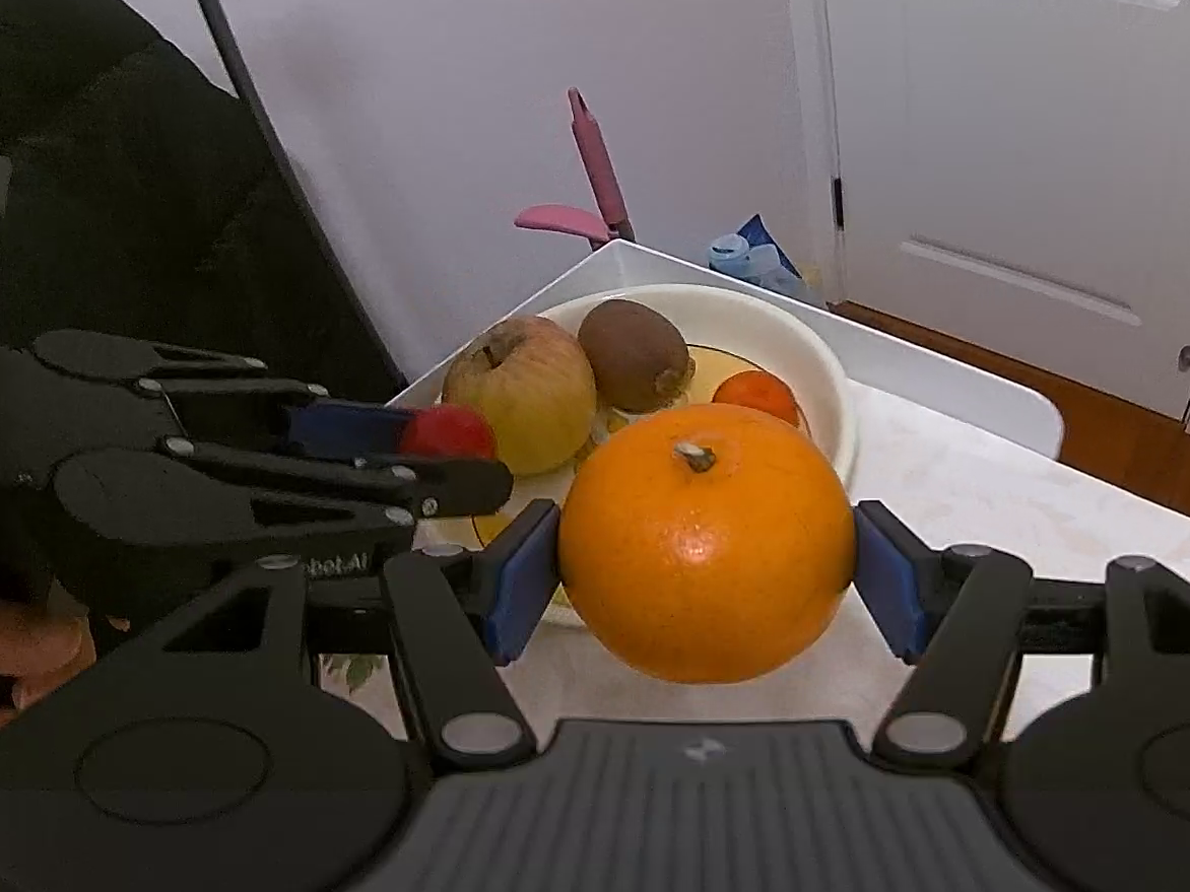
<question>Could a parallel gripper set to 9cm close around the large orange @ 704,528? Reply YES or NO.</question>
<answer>YES</answer>
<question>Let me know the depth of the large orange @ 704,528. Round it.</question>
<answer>approx. 12cm</answer>
